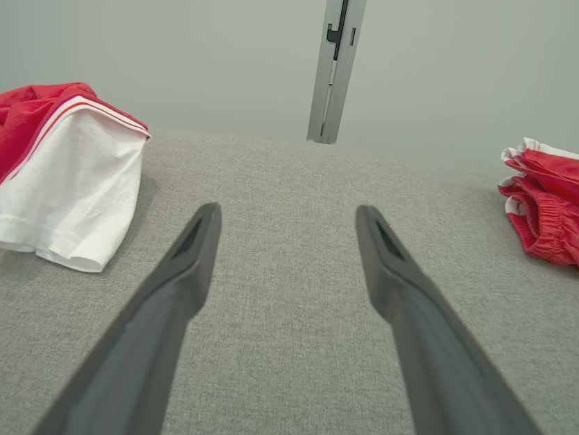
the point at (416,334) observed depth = 2.8 in
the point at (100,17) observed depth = 25.9 in
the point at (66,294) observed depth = 8.9 in
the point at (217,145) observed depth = 17.2 in
